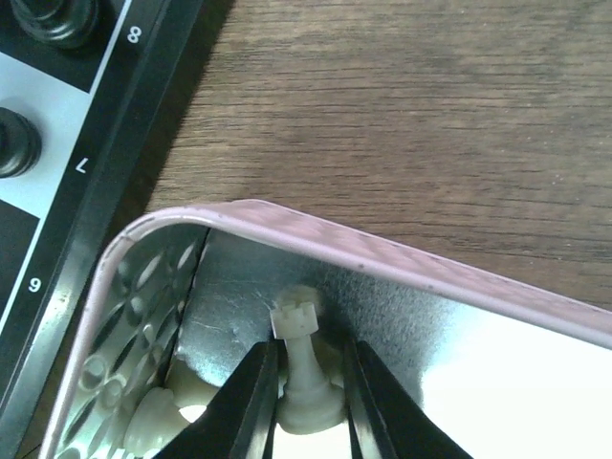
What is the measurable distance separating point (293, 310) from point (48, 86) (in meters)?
0.08

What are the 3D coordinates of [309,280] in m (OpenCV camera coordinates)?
(0.001, 0.013, 0.098)

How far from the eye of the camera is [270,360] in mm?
85

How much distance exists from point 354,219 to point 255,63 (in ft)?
0.16

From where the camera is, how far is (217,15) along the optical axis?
0.09 m

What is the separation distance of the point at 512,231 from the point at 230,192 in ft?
0.24

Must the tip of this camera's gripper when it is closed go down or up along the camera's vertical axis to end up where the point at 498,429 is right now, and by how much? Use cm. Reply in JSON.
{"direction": "down", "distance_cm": 1.9}

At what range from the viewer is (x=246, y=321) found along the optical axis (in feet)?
0.33

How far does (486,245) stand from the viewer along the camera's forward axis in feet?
0.32

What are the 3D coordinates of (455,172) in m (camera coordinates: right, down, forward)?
(0.039, -0.015, 0.096)

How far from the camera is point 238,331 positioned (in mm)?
100

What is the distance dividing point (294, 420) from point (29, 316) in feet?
0.23

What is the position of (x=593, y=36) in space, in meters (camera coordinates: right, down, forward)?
(0.071, -0.047, 0.091)

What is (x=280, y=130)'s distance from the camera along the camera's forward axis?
3.86 inches

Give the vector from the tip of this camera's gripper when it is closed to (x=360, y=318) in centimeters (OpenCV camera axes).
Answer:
(1.3, -1.1, 0.3)

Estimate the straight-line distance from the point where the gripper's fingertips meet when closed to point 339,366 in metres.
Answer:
0.009

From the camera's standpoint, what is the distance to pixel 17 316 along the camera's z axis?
0.09 meters

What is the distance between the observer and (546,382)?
9.6 centimetres

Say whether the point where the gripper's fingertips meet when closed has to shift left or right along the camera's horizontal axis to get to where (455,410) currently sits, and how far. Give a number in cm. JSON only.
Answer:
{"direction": "right", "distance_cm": 3.9}

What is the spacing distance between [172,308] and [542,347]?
9.4 centimetres

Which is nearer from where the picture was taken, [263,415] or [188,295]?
[263,415]

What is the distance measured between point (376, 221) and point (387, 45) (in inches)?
1.77

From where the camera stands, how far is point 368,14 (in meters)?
0.09
